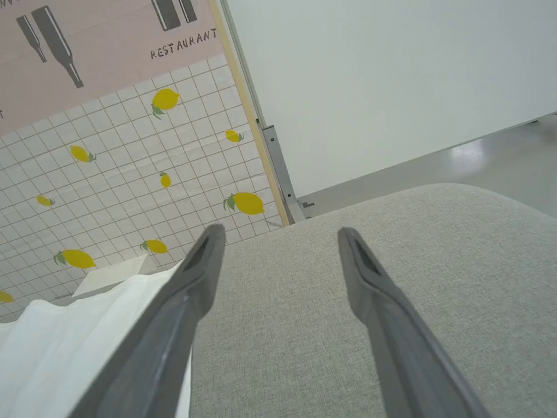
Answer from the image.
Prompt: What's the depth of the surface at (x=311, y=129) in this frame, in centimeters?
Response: 100.5

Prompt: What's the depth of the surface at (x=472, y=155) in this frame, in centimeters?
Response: 112.6

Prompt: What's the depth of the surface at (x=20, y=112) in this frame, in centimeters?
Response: 71.0

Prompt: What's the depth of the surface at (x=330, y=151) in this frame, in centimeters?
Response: 105.0

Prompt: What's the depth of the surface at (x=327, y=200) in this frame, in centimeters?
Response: 115.7

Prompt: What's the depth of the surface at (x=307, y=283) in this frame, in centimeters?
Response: 28.8

